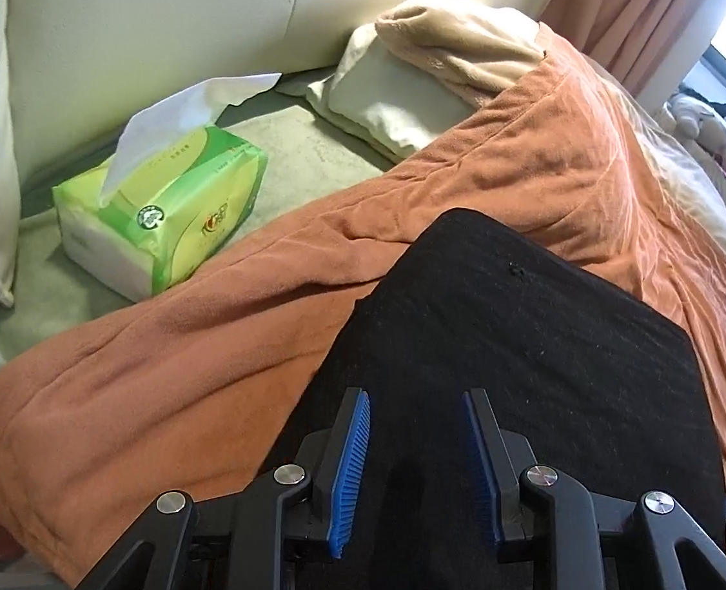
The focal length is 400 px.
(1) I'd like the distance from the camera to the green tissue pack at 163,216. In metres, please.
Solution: Somewhere near 0.189 metres.
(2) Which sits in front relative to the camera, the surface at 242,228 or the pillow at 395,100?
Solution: That would be the surface at 242,228.
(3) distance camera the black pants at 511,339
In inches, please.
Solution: About 7.8 inches.
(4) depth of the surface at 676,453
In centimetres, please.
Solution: 16.3 centimetres from the camera.
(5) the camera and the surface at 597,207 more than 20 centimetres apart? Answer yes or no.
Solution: yes
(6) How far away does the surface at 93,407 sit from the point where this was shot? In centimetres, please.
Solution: Roughly 15.6 centimetres.
